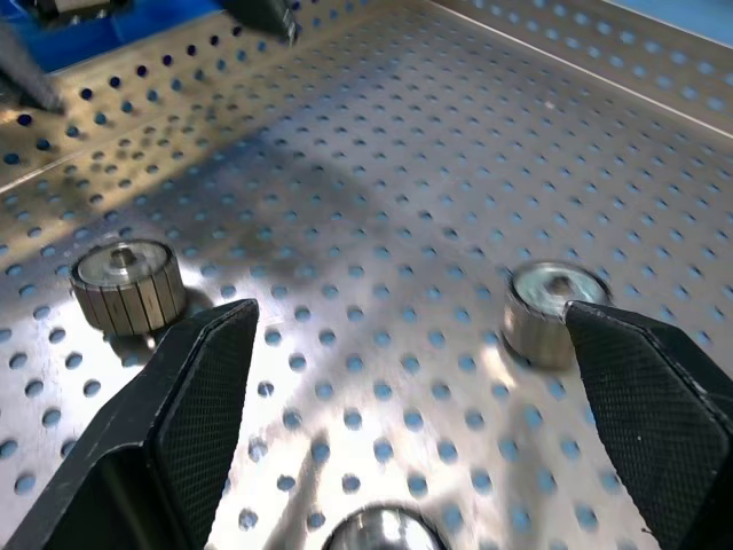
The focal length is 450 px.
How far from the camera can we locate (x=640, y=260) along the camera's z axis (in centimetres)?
20.0

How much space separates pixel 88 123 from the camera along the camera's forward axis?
0.767 ft

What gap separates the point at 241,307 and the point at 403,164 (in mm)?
161

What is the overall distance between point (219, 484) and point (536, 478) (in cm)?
11.3

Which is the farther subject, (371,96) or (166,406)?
(371,96)

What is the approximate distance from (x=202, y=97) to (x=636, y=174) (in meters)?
0.245

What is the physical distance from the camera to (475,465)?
0.486 feet

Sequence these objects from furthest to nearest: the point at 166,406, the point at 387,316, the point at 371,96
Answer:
the point at 371,96, the point at 387,316, the point at 166,406

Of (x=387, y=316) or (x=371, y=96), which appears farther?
(x=371, y=96)

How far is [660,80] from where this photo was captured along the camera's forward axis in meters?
0.266

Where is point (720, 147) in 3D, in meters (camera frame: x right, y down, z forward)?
(0.199, -0.071, 0.246)

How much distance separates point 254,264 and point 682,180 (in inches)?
8.65

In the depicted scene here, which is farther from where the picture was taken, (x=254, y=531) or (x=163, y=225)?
(x=163, y=225)

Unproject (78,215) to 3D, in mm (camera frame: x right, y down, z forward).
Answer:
(-133, -28, 209)

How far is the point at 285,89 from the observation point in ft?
0.888

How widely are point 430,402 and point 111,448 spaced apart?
12.2 centimetres

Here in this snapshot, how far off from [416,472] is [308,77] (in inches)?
9.25

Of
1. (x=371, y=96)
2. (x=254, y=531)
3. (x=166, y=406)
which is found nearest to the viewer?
(x=166, y=406)

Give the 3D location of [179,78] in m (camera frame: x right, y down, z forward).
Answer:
(-0.105, -0.114, 0.258)

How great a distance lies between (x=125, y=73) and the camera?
0.777ft

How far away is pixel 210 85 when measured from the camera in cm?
26.9

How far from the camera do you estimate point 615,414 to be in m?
0.083

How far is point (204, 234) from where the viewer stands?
20.5 centimetres
